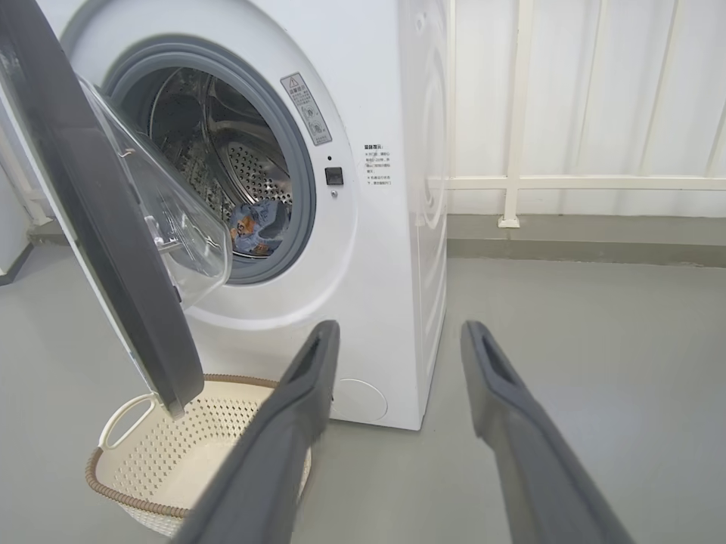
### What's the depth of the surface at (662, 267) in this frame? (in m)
0.98

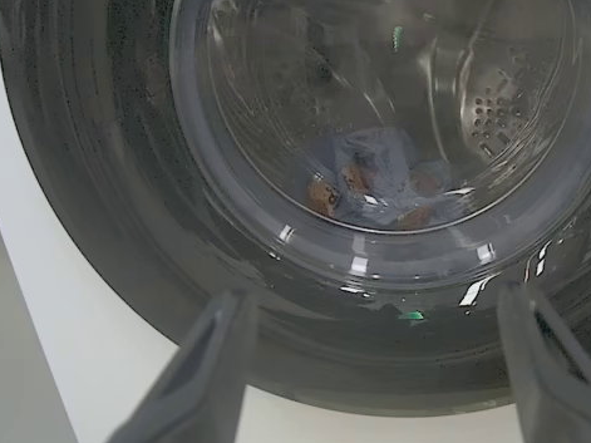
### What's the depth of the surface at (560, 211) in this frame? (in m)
0.41

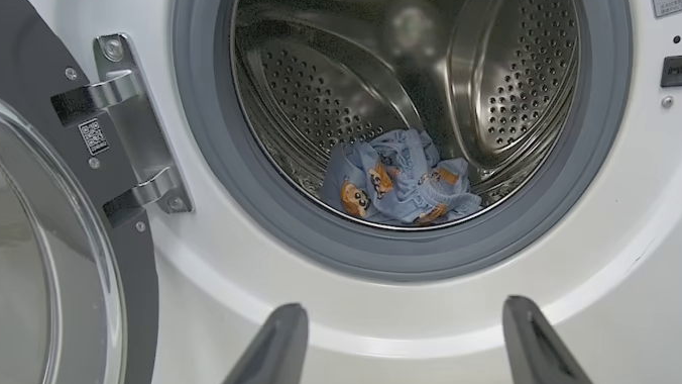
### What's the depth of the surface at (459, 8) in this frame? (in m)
0.62

